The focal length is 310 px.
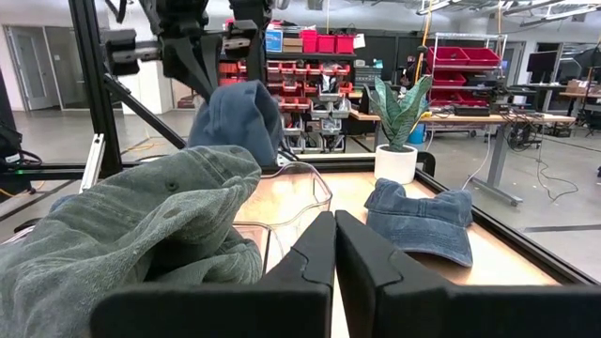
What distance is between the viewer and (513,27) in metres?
4.611

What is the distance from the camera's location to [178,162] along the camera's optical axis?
0.252 metres

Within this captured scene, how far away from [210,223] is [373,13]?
504.9cm

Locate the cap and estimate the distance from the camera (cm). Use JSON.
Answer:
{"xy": [235, 118], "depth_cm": 31.5}

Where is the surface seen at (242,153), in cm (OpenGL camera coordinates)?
(-5.2, 1.6, -27.0)

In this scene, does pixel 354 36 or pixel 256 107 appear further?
pixel 354 36

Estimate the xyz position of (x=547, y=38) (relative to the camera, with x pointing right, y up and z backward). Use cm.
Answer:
(380.0, 203.8, -462.2)

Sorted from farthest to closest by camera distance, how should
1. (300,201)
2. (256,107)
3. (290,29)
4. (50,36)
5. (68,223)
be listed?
(50,36) > (290,29) > (300,201) > (256,107) > (68,223)

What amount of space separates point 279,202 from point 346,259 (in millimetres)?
519

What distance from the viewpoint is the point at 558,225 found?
2.361m

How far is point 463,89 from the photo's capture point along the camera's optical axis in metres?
3.494

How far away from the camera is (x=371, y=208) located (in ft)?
1.703

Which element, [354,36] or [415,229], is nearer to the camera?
[415,229]

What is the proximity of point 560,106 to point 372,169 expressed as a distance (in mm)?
5578

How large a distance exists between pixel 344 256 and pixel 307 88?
7.541ft

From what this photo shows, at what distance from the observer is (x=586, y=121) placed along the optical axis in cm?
461.0

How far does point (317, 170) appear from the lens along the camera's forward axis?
0.788 metres

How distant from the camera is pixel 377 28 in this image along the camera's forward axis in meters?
4.515
